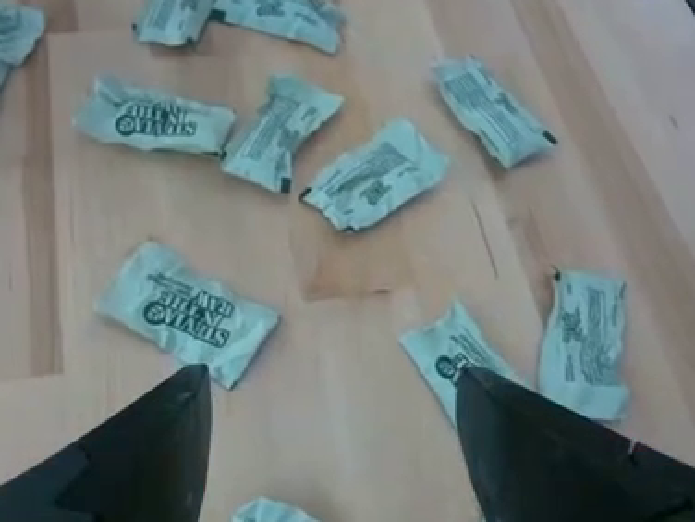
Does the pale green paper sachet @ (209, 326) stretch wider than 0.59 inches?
Yes
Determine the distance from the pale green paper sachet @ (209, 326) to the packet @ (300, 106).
Approximately 4.1 inches
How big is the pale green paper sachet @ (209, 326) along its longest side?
Approximately 2.2 inches
